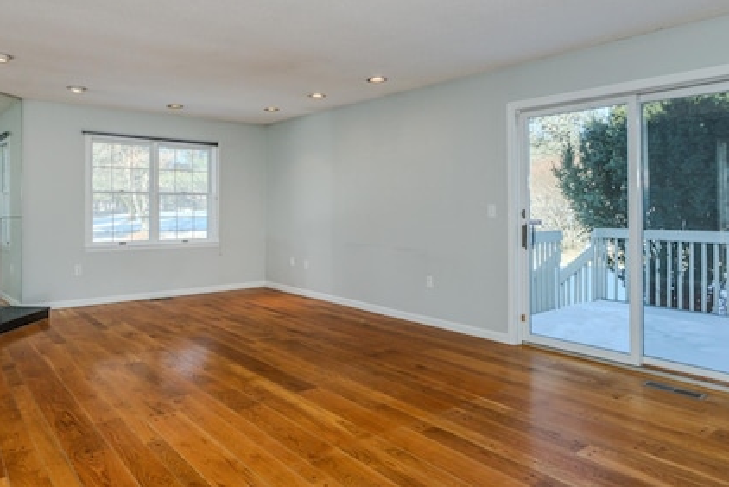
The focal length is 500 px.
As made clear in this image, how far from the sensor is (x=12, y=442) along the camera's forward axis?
2423 mm

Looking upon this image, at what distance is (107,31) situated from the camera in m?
3.19

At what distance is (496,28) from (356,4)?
42.1 inches

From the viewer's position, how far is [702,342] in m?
3.73

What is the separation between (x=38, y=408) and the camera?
9.33 ft

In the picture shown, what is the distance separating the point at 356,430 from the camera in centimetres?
275

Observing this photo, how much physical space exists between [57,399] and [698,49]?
4713mm

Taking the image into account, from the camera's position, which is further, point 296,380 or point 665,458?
point 296,380

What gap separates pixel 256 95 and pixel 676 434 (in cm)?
449

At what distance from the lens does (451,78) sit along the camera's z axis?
15.6ft

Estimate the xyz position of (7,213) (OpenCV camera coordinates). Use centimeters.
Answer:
(-395, -33, 508)

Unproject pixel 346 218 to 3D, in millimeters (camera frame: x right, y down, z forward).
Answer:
(-249, -319, 6012)

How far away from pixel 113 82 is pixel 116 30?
5.02 feet

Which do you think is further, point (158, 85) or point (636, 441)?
point (158, 85)

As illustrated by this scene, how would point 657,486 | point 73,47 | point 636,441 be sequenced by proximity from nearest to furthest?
point 657,486, point 636,441, point 73,47

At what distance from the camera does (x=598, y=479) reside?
7.83ft

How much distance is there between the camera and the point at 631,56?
147 inches

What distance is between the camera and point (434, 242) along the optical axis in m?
5.09

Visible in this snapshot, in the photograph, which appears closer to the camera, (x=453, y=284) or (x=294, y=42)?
(x=294, y=42)

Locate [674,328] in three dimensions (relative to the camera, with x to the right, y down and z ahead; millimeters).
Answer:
(2181, 591, 3841)

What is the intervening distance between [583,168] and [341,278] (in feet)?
9.87

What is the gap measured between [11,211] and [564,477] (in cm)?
570

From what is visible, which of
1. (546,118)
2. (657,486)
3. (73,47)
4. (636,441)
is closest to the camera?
(657,486)
